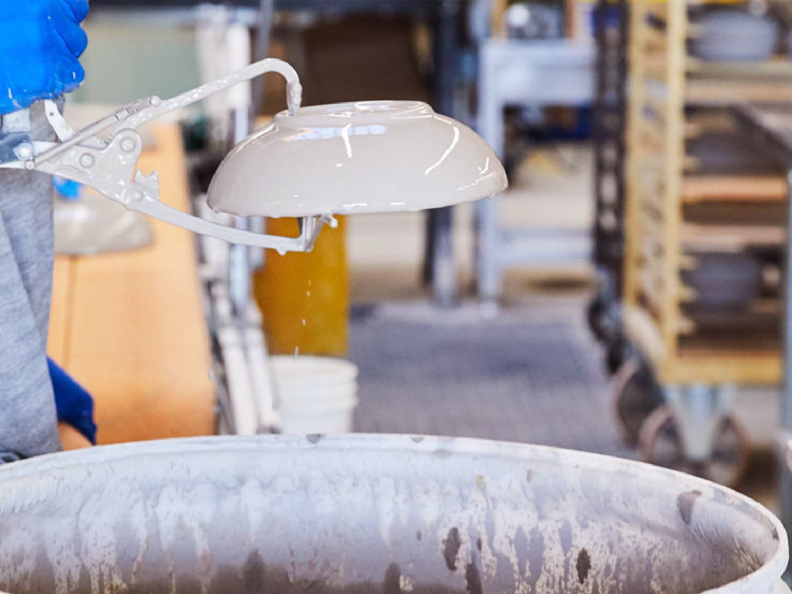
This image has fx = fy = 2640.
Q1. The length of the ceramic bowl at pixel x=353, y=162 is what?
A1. 0.6 feet

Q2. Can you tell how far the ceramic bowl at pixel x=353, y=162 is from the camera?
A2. 5.4 feet

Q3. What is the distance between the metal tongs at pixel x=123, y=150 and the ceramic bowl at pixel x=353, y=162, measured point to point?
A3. 0.7 feet

